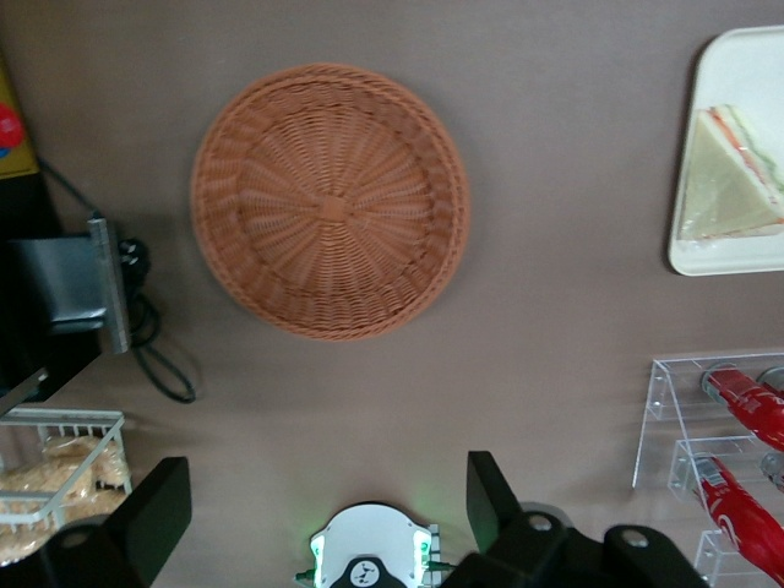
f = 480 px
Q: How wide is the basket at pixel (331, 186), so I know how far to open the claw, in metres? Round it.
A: 0.29 metres
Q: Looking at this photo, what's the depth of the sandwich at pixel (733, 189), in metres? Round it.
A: 0.55 metres
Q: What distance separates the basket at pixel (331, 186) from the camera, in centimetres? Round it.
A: 53 centimetres
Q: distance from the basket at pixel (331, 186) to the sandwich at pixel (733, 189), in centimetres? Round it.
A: 46 centimetres
